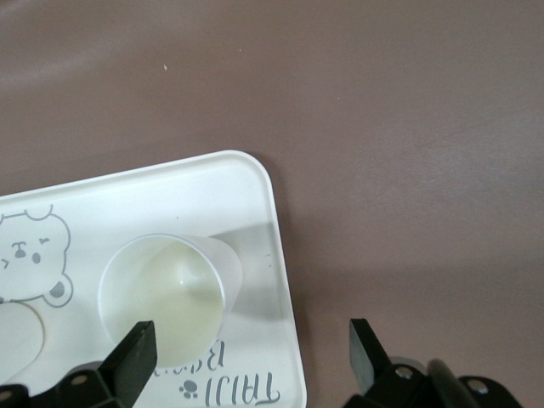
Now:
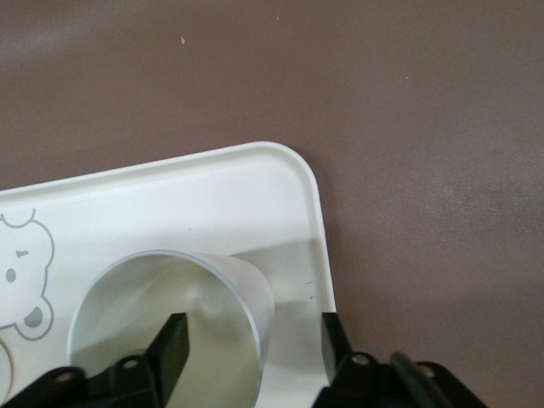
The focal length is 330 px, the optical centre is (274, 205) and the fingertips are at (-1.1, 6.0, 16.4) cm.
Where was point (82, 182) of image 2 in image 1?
[88, 183]
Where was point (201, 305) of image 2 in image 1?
[188, 273]
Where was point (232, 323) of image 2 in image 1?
[210, 286]
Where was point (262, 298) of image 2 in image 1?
[231, 268]
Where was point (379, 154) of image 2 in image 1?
[318, 157]
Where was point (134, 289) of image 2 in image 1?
[139, 262]
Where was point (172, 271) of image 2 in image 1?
[166, 249]
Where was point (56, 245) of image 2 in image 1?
[71, 233]
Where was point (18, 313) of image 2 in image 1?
[44, 287]
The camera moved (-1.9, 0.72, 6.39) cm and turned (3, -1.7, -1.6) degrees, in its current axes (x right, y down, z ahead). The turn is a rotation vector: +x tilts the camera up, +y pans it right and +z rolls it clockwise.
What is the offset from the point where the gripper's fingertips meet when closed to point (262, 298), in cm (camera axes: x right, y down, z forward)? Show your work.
Match in image 1: (231, 268)
Lens distortion: small
With the camera's turn undone = (231, 268) rotated by (-3, 1.7, 1.6) degrees = (238, 285)
Parallax in x = 238 - 262 = -24 px
Pixels from centre = 238 - 274 = -36 px
Depth = (focal length * move right - pixels from centre * move ahead) / parallax = (330 * (-1.9) - (-36) * 6.39) / (-24) = (-627 - (-230.04)) / (-24) = -396.96 / (-24) = 16.5 cm
Right of the camera = (x - centre x) * depth / focal length = (262 - 274) * 16.5 / 330 = -0.6 cm
Down from the camera = (y - centre y) * depth / focal length = (298 - 205) * 16.5 / 330 = 4.7 cm
From the fingertips = (right, down, depth) - fingertips = (-0.6, 4.7, 16.5) - (-1.1, 6.0, 16.4) = (0.5, -1.3, 0.1) cm
Is that point where the fingertips would close? maybe
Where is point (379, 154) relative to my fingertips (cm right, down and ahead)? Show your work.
Match in image 1: (318, 157)
Lens distortion: small
With the camera's turn undone = (318, 157) rotated by (-3, 1.7, 1.6) degrees = (329, 176)
Parallax in x = 329 - 379 = -50 px
Pixels from centre = 329 - 274 = 55 px
Depth = (focal length * move right - pixels from centre * move ahead) / parallax = (330 * (-1.9) - 55 * 6.39) / (-50) = (-627 - 351.45) / (-50) = -978.45 / (-50) = 19.6 cm
Right of the camera = (x - centre x) * depth / focal length = (379 - 274) * 19.6 / 330 = 6.2 cm
Down from the camera = (y - centre y) * depth / focal length = (154 - 205) * 19.6 / 330 = -3.0 cm
From the fingertips = (right, down, depth) - fingertips = (6.2, -3.0, 19.6) - (-1.1, 6.0, 16.4) = (7.3, -9.0, 3.2) cm
Is that point where the fingertips would close? no
